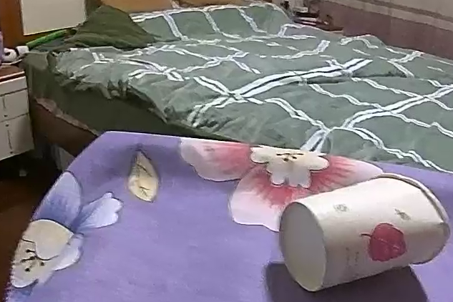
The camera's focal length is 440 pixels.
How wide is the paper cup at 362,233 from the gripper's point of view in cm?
5.3 centimetres
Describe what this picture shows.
A white paper cup with a red design lies on its side on a purple floral surface, with a bed covered in green and white bedding behind it.
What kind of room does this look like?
A bedroom
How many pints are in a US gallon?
Eight pints
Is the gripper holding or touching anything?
No gripper is visible, and nothing appears to be held.
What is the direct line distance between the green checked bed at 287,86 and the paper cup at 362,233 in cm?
104.7 centimetres
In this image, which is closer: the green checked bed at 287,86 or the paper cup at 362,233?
The paper cup
